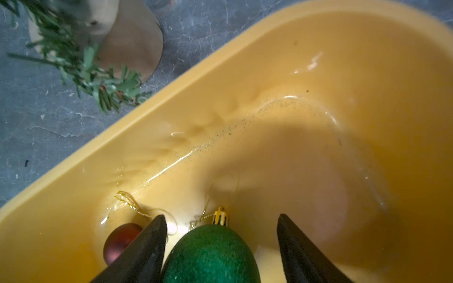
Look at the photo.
If the dark red bauble at (123, 235) tows the large glittery green bauble at (211, 255) behind it, which way is the pair heading in the image, left or right?
Answer: Left
If this photo were mirrored horizontally, would the dark red bauble at (123, 235) appear to the left or right of the large glittery green bauble at (211, 255)?
Answer: Right
